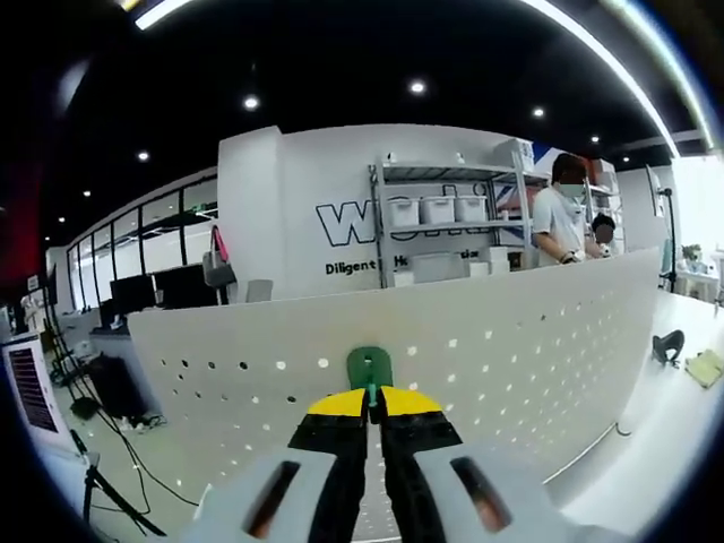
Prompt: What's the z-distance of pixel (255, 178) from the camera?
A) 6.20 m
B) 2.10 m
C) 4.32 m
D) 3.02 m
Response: B) 2.10 m

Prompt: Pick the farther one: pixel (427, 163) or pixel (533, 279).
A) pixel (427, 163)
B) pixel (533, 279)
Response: A) pixel (427, 163)

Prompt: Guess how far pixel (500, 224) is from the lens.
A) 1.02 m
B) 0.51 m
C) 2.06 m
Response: C) 2.06 m

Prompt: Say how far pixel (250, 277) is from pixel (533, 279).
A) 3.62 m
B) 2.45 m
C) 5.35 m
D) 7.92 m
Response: B) 2.45 m

